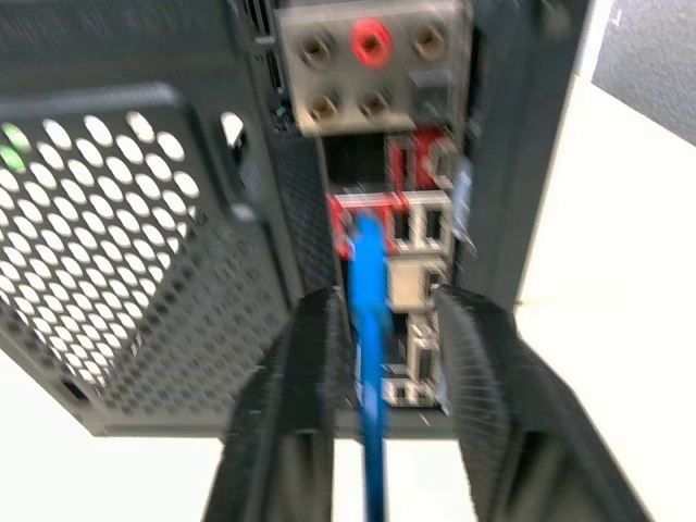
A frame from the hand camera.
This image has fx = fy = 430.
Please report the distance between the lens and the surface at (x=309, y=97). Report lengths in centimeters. 10.1 centimeters
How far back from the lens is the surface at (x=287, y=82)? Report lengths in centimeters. 10.0 centimeters
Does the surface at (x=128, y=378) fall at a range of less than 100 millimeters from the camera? Nope
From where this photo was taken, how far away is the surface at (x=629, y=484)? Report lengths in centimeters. 5.6 centimeters
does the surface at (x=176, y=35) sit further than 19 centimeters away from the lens Nope
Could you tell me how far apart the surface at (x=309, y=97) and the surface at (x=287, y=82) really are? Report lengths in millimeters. 6 millimeters
